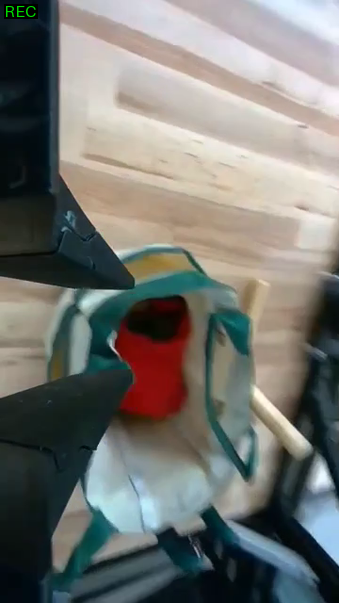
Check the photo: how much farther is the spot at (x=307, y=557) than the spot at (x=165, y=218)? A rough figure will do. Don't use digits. One hundred forty-six millimetres
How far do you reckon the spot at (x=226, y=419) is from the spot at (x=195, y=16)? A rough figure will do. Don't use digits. Three hundred forty-eight millimetres
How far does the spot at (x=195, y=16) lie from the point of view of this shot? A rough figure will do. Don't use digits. Two hundred sixty-three millimetres
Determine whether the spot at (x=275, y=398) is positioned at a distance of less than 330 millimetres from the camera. No
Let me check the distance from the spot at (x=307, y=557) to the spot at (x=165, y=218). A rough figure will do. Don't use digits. Five hundred thirty-five millimetres
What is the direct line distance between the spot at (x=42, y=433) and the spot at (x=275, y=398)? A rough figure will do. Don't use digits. Four hundred forty-eight millimetres
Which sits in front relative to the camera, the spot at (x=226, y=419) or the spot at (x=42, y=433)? The spot at (x=42, y=433)
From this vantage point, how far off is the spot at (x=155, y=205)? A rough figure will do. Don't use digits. Three hundred millimetres
